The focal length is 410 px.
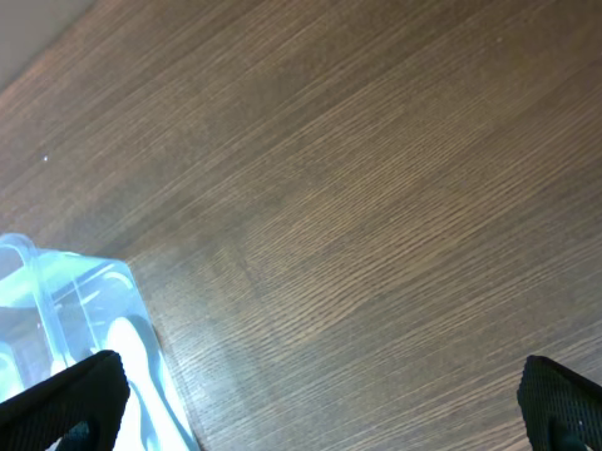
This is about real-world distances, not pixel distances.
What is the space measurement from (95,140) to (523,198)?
366 millimetres

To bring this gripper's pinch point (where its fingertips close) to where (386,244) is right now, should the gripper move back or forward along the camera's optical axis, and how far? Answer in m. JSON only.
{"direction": "forward", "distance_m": 0.191}

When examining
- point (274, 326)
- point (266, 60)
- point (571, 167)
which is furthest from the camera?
point (266, 60)

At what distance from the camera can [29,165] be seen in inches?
16.24

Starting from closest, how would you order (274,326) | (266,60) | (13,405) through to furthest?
1. (13,405)
2. (274,326)
3. (266,60)

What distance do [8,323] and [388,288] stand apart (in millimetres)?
335

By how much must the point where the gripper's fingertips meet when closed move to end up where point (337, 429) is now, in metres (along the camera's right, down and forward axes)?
(0.021, 0.107, 0.186)

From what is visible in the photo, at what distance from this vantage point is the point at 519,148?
0.264 metres

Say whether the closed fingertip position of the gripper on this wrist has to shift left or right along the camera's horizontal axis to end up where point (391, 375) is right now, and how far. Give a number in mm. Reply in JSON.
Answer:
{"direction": "right", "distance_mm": 57}

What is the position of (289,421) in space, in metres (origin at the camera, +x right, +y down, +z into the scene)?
(-0.008, 0.141, 0.293)

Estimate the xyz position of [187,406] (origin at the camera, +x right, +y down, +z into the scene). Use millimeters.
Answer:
(-88, 141, 321)

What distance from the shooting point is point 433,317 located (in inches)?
10.59

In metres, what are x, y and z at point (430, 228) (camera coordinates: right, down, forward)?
(0.090, 0.002, 0.277)

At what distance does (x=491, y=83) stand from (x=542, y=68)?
0.034 metres

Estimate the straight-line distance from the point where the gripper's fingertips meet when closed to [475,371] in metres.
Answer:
0.204

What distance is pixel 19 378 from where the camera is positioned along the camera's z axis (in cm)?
38.0

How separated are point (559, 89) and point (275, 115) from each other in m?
0.205

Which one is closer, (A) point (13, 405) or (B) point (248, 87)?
(A) point (13, 405)

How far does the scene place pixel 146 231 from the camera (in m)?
0.356

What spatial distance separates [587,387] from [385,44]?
28.7 cm

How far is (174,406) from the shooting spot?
0.322 m

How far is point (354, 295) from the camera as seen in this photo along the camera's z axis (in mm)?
289

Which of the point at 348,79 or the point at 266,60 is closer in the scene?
the point at 348,79

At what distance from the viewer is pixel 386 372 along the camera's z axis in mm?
275

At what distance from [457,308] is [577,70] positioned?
17.7 cm

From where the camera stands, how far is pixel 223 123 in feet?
1.127
